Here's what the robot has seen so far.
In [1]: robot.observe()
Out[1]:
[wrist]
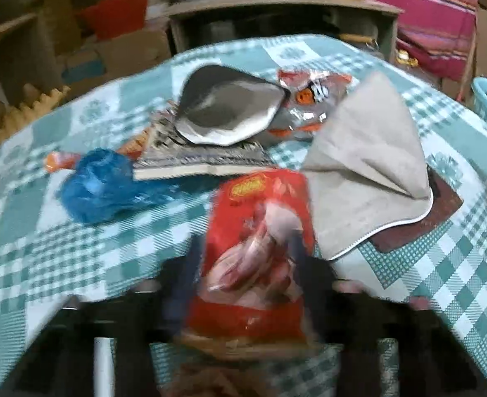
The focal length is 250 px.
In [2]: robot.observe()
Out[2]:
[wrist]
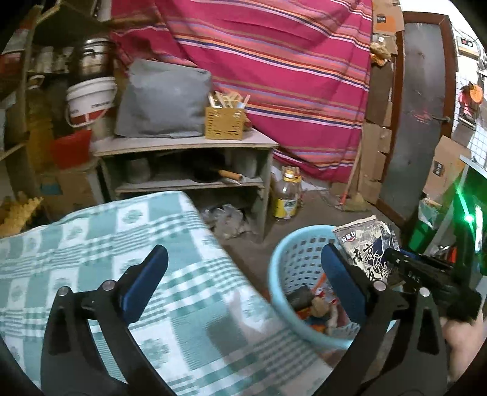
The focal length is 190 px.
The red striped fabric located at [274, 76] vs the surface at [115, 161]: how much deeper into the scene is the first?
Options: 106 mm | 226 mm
226 mm
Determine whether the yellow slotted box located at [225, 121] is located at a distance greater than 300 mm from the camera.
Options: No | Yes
Yes
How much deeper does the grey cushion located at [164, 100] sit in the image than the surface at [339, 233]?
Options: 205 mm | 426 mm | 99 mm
426 mm
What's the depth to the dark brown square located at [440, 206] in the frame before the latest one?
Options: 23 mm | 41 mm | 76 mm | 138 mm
138 mm
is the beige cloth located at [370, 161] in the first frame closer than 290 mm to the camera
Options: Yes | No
Yes
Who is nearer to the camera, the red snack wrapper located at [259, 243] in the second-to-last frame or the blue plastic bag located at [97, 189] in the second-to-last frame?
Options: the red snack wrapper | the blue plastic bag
the red snack wrapper
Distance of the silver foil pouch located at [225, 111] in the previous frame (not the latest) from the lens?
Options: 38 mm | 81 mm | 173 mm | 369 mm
173 mm
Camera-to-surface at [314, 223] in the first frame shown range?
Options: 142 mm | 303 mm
142 mm
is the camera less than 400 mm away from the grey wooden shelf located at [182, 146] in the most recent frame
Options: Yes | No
No
